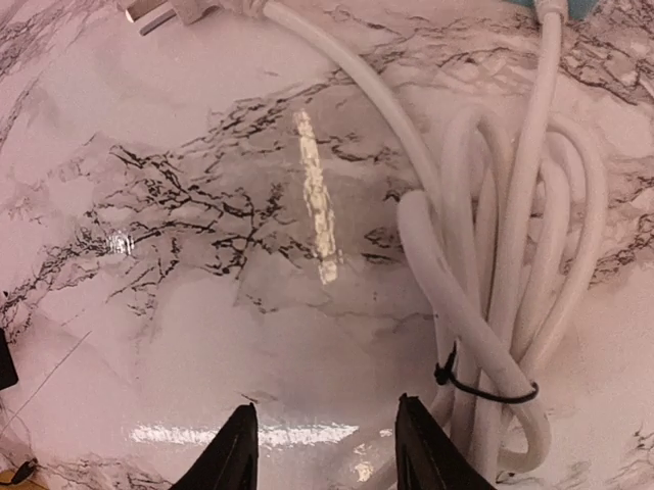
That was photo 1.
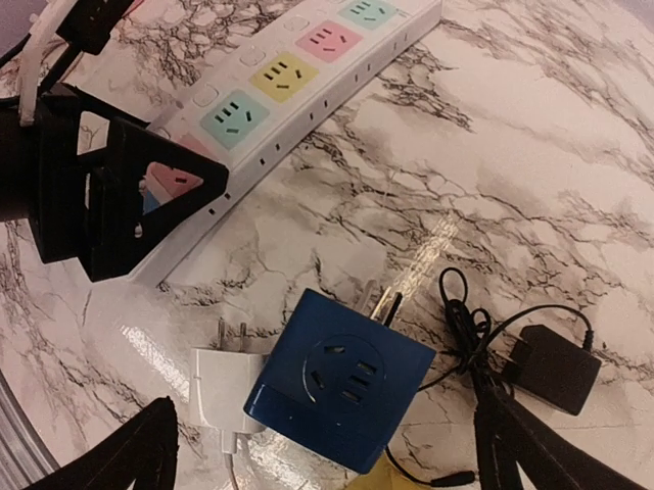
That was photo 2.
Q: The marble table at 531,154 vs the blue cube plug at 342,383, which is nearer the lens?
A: the blue cube plug
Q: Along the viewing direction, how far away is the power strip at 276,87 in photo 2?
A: 0.202 m
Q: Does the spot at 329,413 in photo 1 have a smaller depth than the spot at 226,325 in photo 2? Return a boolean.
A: true
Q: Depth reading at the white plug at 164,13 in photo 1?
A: 0.124 m
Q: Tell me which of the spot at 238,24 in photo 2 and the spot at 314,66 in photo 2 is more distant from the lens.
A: the spot at 238,24 in photo 2
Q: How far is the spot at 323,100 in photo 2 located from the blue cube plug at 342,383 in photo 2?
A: 0.163 m
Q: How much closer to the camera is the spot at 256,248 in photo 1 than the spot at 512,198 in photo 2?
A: 0.081 m
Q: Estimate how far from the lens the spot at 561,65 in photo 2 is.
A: 0.223 m
